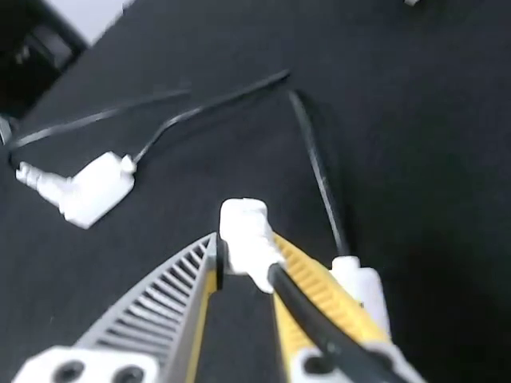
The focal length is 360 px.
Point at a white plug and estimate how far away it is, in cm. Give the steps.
Pixel: (245, 223)
Edge pixels: (228, 251), (274, 240)
Size in pixels = sqrt((274 - 228)**2 + (251 - 240)**2) = 47 px
True size ~ 1.6 cm
Depth = focal length * true size / size in pixels = 360 * 1.6 / 47 = 12.3 cm
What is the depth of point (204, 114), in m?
0.270
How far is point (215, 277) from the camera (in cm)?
11.3
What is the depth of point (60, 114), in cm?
35.0
